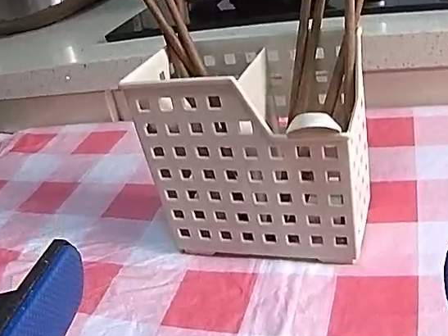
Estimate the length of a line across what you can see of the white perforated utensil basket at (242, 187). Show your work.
Physical span ≈ 15.8 cm
Edges: (241, 40), (248, 254)
Span in the image = √((248 − 241)² + (254 − 40)²) = 214 px
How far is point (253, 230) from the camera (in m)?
0.35
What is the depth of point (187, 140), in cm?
32.7
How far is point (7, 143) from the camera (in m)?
0.64
